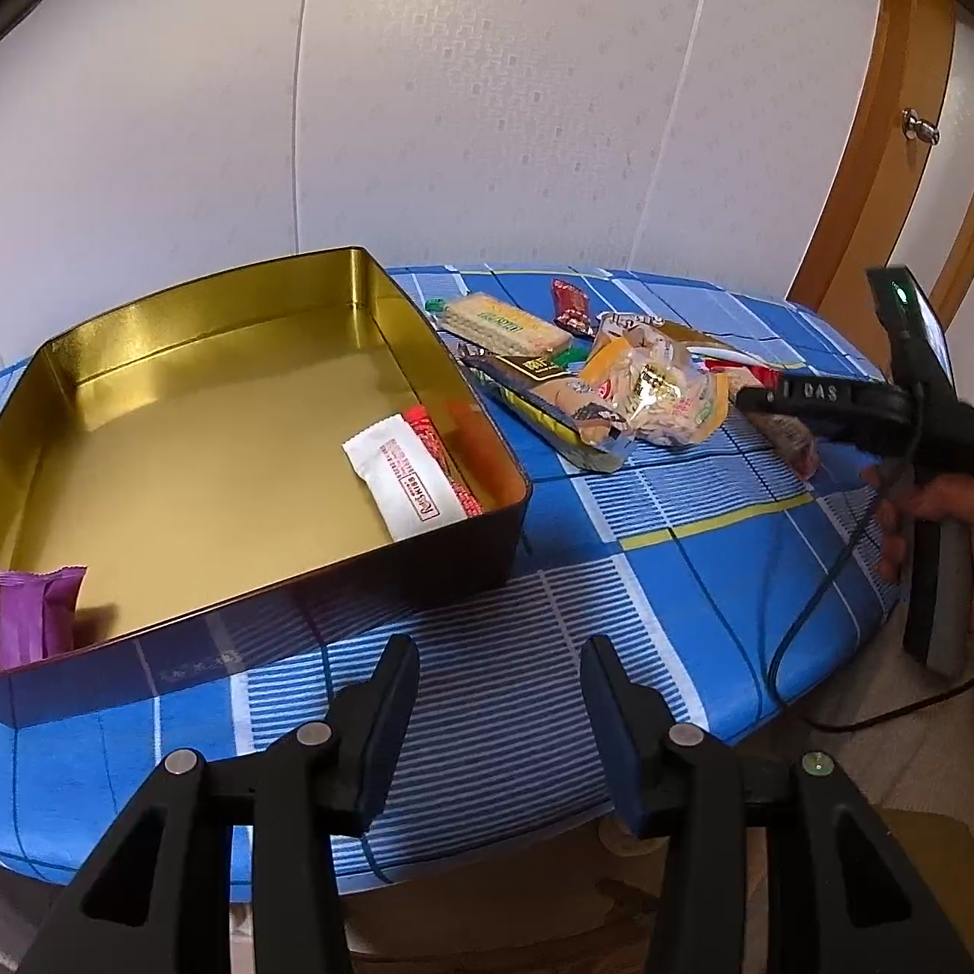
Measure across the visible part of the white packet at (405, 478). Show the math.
Physical size ≈ 3.2 cm
Edge pixels: (373, 497), (436, 461)
Size in pixels = √((436 - 373)² + (497 - 461)²) = 73 px
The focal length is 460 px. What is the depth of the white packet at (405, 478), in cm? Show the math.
Distance from the camera = focal length · physical size / size in pixels = 460 · 3.2 / 73 = 20.2 cm
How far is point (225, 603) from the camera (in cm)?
11.6
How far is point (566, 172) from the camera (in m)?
0.387
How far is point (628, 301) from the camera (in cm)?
40.6
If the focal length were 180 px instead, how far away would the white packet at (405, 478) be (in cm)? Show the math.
Distance from the camera = focal length · physical size / size in pixels = 180 · 3.2 / 73 = 7.9 cm
